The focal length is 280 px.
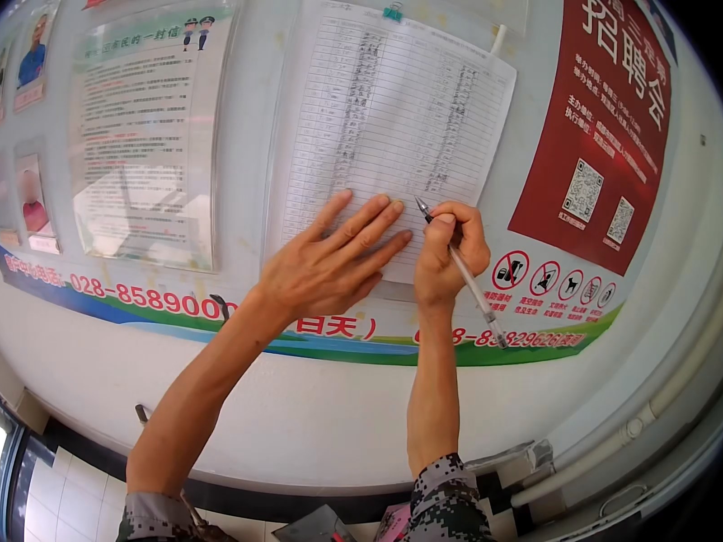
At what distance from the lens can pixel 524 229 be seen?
12.08 inches

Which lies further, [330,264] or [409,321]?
[409,321]

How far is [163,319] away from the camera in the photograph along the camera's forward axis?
325mm

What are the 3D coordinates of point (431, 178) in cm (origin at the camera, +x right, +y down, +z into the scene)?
(6.9, -8.9, 25.4)

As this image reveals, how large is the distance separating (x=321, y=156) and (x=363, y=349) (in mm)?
269

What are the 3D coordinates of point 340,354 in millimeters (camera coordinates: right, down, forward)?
(-29, 122, 391)

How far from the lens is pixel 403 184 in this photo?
0.255 metres

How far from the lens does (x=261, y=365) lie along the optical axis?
15.88 inches

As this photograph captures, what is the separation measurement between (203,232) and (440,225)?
0.763ft

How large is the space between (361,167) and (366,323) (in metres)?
0.203

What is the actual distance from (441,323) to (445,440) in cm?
16.3

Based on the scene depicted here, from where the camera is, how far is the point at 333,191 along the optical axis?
250 millimetres

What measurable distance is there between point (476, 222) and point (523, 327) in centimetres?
30.0

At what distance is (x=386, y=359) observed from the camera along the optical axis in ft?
1.369

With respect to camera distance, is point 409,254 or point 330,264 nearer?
point 330,264

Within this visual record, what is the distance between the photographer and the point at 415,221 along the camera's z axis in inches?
11.02

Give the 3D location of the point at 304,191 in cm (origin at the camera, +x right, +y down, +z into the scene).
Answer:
(-5.1, -7.4, 24.6)

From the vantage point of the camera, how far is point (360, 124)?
0.215m

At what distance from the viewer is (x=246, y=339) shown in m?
0.246

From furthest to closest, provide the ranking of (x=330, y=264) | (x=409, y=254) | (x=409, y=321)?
(x=409, y=321)
(x=409, y=254)
(x=330, y=264)

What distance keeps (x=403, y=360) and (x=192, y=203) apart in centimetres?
37.3

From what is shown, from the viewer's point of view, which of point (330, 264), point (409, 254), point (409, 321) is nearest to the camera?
point (330, 264)
